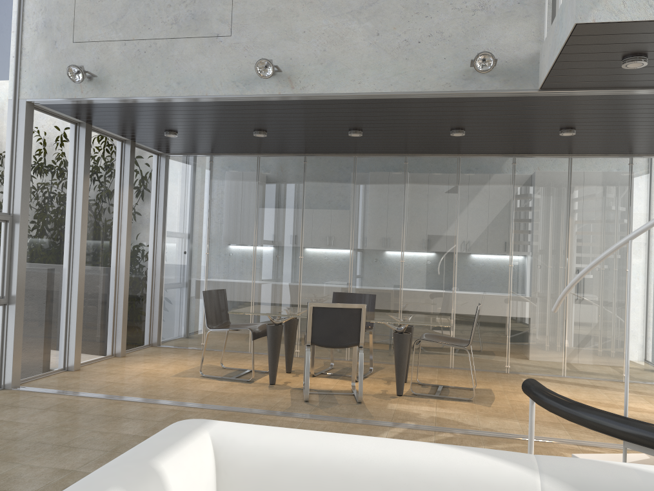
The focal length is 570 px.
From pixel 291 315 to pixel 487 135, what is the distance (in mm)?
2796

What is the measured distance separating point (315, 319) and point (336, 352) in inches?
92.6

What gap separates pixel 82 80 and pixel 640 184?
6166 mm

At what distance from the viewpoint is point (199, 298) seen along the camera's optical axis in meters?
7.85

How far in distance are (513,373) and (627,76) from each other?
13.3ft

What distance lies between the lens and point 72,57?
17.2 ft

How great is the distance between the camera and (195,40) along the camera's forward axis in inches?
197

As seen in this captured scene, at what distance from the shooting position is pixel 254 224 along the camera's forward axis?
7.78 meters

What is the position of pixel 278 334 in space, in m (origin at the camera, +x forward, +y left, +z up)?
(5.87, 0.50, -0.91)

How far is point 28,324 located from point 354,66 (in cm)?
399

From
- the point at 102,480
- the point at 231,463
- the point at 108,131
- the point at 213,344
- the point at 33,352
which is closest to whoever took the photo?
the point at 102,480

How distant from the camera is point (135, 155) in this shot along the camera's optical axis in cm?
745

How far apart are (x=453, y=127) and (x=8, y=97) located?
13.9ft

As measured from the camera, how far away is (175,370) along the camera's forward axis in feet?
21.2

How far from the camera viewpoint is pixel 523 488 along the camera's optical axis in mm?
1753

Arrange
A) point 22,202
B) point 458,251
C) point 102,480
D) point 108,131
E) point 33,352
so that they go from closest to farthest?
point 102,480 → point 22,202 → point 33,352 → point 108,131 → point 458,251

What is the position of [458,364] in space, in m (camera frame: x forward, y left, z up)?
(7.18, -1.65, -1.49)

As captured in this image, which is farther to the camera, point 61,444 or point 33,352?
point 33,352

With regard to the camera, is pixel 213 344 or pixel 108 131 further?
pixel 213 344

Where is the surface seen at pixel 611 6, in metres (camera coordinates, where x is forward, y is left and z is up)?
(3.16, -1.57, 1.32)

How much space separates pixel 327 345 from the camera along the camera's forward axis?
5299 mm

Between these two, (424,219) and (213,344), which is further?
(213,344)

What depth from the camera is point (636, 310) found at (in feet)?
22.2
